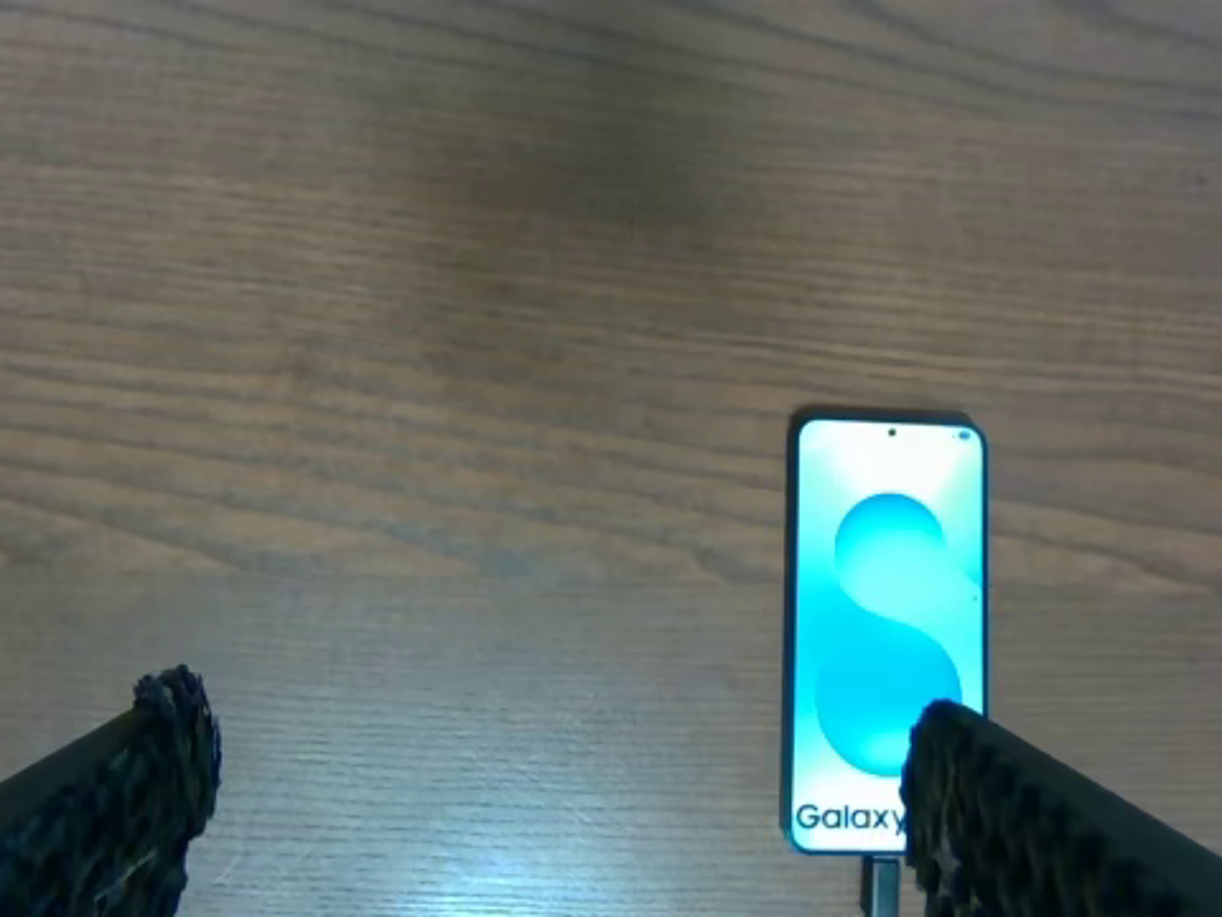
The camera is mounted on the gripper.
**Find the true width of the phone seen at <887, 467>. (in mm)**
Something like 76 mm.

**What is the length of the phone seen at <887, 467> at its widest or tallest, whichever is longer, in mm?**
It's 159 mm long.

**Estimate how far from the lens the phone seen at <887, 467> is. (in mm)**
306 mm or so.

